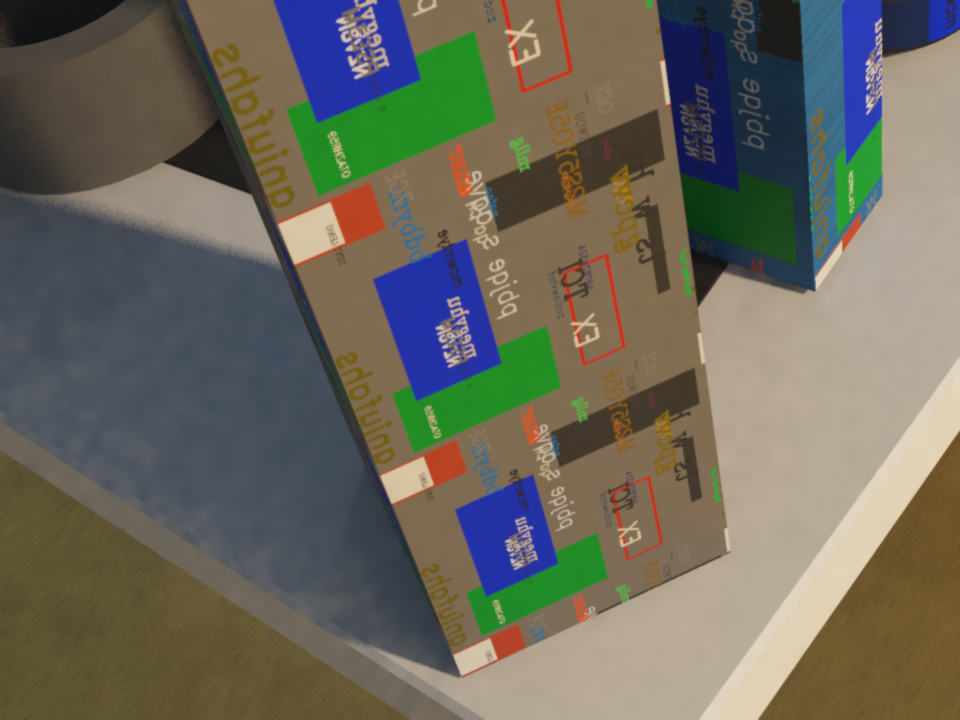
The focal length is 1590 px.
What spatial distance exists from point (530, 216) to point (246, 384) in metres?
0.182

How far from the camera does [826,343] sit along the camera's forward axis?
0.409m

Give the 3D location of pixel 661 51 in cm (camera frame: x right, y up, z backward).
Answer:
(3.0, 5.1, -26.1)

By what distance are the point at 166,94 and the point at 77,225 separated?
4.9cm

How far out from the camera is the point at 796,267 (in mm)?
415

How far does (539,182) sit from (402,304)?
1.26 inches

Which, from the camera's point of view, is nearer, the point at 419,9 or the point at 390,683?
the point at 419,9

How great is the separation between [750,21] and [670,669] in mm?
147

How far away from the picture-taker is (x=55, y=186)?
0.503 meters

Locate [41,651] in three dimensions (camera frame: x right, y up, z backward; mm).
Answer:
(-361, -240, -1312)

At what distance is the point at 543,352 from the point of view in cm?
30.0

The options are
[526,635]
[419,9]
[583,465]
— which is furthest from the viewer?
[526,635]

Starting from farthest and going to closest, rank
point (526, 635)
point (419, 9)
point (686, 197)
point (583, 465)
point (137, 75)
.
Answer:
1. point (137, 75)
2. point (686, 197)
3. point (526, 635)
4. point (583, 465)
5. point (419, 9)

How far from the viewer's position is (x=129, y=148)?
0.496m

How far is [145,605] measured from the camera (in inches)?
52.04

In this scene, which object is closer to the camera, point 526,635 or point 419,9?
point 419,9

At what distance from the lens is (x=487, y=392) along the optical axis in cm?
30.2

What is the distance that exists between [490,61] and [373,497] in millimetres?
178

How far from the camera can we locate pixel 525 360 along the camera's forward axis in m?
0.300

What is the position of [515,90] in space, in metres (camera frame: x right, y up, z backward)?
(0.006, 0.043, -0.255)

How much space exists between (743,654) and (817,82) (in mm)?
133

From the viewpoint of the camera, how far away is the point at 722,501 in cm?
35.7
